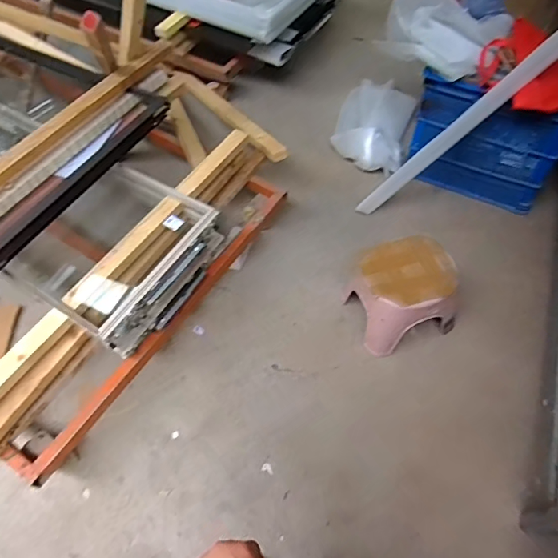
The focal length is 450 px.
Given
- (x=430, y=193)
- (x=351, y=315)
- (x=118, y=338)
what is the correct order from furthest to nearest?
(x=430, y=193) → (x=351, y=315) → (x=118, y=338)

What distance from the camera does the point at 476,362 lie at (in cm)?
158.0

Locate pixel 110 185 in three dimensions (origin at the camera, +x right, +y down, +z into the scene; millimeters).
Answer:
(-657, -367, 1752)

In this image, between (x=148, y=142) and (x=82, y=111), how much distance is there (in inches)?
22.98

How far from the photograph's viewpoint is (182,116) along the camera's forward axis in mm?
1968

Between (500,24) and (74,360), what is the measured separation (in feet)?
5.581

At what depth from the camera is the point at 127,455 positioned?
1.421 meters

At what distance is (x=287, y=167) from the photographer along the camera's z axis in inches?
78.77

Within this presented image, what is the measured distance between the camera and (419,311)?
137.7cm

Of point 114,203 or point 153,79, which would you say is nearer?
point 153,79

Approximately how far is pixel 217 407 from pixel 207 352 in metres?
0.190

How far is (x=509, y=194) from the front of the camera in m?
1.816

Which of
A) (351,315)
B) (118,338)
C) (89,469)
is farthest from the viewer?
(351,315)

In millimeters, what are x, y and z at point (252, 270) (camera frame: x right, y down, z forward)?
(-100, -35, 1706)

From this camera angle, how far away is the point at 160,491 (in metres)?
1.364

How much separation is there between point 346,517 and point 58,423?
945mm

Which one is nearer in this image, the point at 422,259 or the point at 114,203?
the point at 422,259

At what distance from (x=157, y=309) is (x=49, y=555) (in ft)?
2.422

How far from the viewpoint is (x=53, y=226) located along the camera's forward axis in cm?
158.6

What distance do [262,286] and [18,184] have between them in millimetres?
855

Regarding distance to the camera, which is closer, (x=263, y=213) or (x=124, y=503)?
(x=124, y=503)

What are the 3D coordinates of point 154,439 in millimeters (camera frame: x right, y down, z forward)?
(-389, 496, 1436)

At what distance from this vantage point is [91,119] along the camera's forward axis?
1383mm
